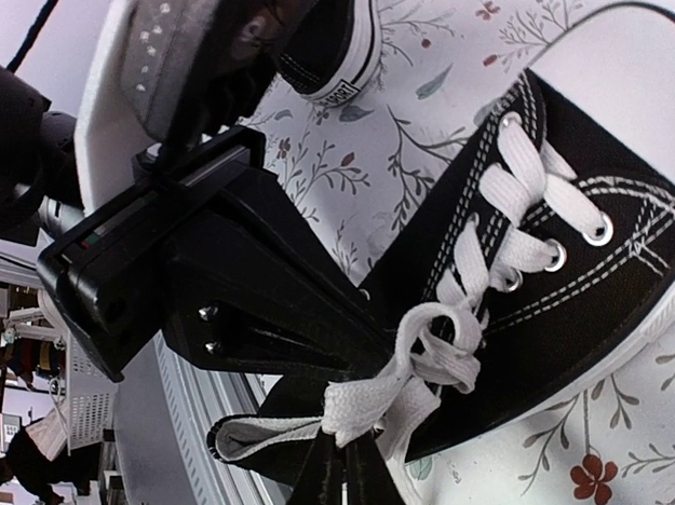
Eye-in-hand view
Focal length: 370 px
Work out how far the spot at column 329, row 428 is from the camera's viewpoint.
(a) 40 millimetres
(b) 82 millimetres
(b) 82 millimetres
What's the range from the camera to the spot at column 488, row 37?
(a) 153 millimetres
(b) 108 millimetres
(a) 153 millimetres
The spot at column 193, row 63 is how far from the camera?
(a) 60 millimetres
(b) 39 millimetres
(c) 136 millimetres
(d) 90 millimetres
(a) 60 millimetres
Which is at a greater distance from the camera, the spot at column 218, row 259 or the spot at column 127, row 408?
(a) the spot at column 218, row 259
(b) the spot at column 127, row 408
(b) the spot at column 127, row 408
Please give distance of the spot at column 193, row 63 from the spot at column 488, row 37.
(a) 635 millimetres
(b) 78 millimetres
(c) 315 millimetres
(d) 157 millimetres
(d) 157 millimetres
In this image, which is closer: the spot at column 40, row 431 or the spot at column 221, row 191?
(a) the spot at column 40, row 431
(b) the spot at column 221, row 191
(b) the spot at column 221, row 191
